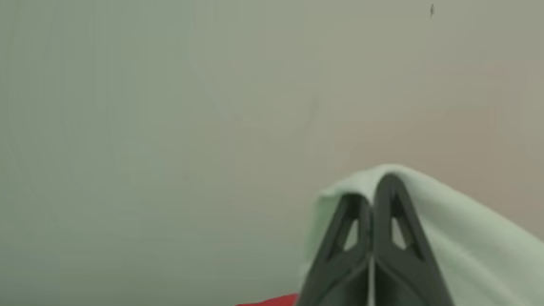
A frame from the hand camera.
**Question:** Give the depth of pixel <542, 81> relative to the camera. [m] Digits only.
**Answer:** 0.406

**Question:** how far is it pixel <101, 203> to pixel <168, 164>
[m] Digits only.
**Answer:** 0.059

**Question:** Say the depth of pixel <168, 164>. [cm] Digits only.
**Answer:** 39.1

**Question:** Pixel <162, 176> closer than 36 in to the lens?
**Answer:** Yep

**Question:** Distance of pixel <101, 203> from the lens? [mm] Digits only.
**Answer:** 395

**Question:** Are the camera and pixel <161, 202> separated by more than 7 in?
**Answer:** Yep

